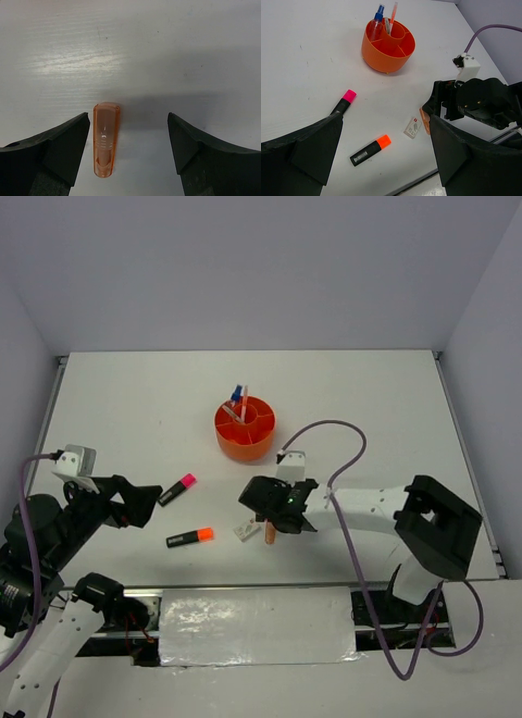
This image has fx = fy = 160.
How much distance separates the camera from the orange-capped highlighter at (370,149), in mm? Maybe 378 mm.
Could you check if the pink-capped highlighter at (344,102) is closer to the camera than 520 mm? Yes.
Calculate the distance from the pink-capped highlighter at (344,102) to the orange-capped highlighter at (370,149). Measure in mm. 133 mm
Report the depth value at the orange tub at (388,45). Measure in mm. The camera is 450 mm from the orange tub at (388,45).
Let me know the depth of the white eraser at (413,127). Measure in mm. Close to 443 mm.
